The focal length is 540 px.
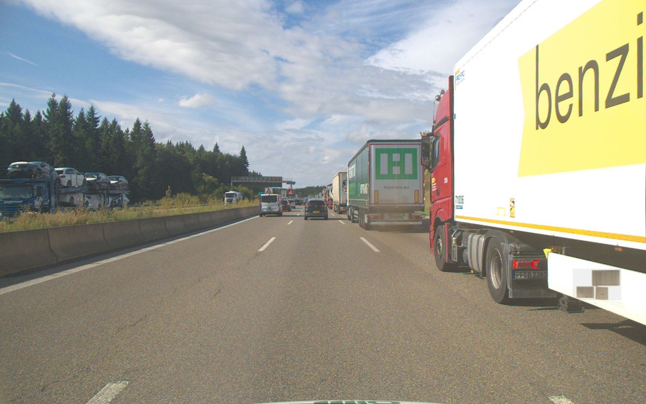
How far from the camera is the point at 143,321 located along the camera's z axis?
6.84 m

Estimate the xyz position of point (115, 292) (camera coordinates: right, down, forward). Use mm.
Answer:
(-3486, 1462, 8883)

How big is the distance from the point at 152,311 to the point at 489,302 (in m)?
4.95

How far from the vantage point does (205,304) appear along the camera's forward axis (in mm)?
8028

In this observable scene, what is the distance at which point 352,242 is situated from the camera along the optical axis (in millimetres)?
19209

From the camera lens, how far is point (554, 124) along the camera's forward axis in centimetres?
618

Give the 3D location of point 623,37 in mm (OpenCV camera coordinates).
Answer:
(2625, -1364, 4835)

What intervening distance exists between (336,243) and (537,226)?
12396 mm

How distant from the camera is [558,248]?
6.94 metres

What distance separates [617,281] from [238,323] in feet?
13.9

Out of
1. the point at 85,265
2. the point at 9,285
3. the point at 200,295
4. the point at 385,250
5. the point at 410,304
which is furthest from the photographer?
the point at 385,250

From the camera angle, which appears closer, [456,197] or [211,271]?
[456,197]

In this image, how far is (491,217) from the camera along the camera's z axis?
27.4ft

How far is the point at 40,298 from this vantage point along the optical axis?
28.2ft

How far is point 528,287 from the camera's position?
24.6 feet

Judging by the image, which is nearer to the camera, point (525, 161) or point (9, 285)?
point (525, 161)

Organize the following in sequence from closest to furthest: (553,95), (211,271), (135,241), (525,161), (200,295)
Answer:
(553,95)
(525,161)
(200,295)
(211,271)
(135,241)

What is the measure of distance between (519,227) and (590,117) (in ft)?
7.17

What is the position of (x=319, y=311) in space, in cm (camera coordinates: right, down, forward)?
(-12, 148, 750)

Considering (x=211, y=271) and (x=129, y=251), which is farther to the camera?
(x=129, y=251)

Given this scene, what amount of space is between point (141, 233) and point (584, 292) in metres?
17.7

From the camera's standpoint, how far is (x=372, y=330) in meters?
6.39

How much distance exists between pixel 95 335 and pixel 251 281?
4.37 metres
